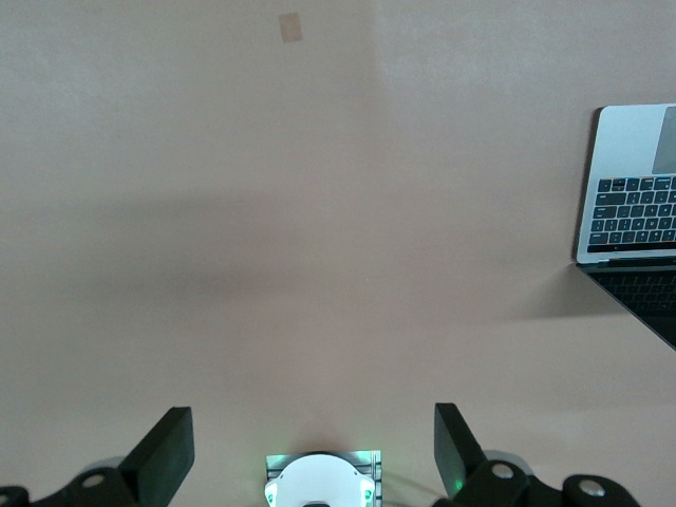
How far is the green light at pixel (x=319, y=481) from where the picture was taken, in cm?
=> The range from the camera to the green light at pixel (x=319, y=481) is 64.6 cm.
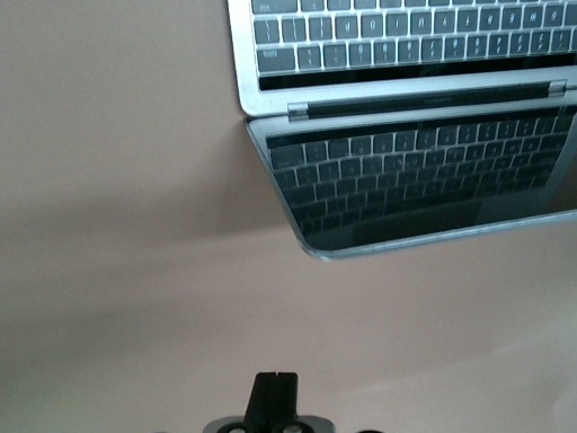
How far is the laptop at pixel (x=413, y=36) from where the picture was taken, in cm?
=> The range from the camera to the laptop at pixel (x=413, y=36) is 32.2 cm.
